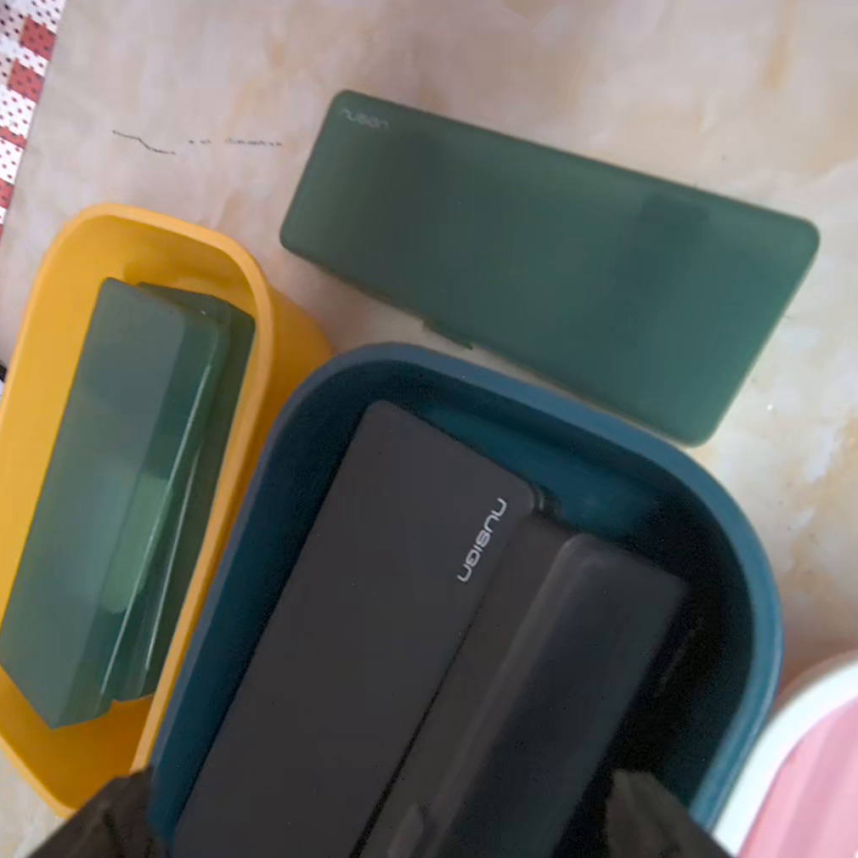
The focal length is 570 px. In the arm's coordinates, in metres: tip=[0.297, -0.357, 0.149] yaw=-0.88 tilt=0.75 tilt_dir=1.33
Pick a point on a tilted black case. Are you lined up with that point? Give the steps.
Tilted black case: at (520, 730)
Where the gripper would land if lowered straight down: (503, 703)
Error right in the image ≈ 0.003 m
Error up in the image ≈ -0.007 m
Image right, in the arm's axes = (cos(yaw), sin(yaw)) = (cos(-0.88), sin(-0.88)) = (0.637, -0.771)
Image up, in the arm's axes = (-sin(yaw), cos(yaw)) = (0.771, 0.637)
Move = error right × image right + error up × image up = 0.003 × (0.637, -0.771) + (-0.007) × (0.771, 0.637) = (-0.003, -0.007) m
Goal = tip + move = (0.297, -0.357) + (-0.003, -0.007) = (0.294, -0.364) m
Distance to move = √((-0.003)² + (-0.007)²) = 0.008 m
Lined up (within 0.02 m)? 0.008 < 0.02, so yes
